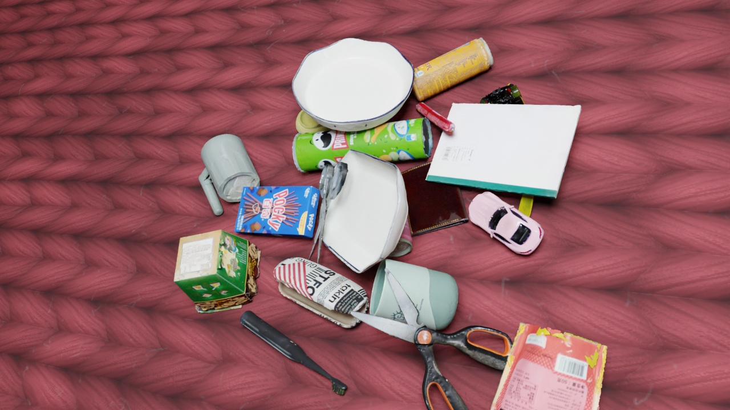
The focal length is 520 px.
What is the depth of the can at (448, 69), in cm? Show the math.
Edge pixels: (412, 87), (490, 50)
Real size parallel to the image plane: about 15.4 cm
Size in the image = sqrt((490 - 412)^2 + (87 - 50)^2) = 86 px
Depth = focal length * real size / size in the image = 520 * 15.4 / 86 = 93.1 cm
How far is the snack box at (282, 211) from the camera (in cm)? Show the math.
Edge pixels: (239, 206), (317, 212)
Real size parallel to the image plane: about 13.5 cm
Size in the image = sqrt((317 - 239)^2 + (212 - 206)^2) = 78 px
Depth = focal length * real size / size in the image = 520 * 13.5 / 78 = 90.0 cm
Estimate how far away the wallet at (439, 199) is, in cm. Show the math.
Edge pixels: (424, 164), (441, 229)
Real size parallel to the image plane: about 10.9 cm
Size in the image = sqrt((441 - 424)^2 + (229 - 164)^2) = 67 px
Depth = focal length * real size / size in the image = 520 * 10.9 / 67 = 84.6 cm
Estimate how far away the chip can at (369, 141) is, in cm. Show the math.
Edge pixels: (292, 154), (432, 137)
Real size parallel to the image plane: about 24.4 cm
Size in the image = sqrt((432 - 292)^2 + (154 - 137)^2) = 141 px
Depth = focal length * real size / size in the image = 520 * 24.4 / 141 = 90.0 cm
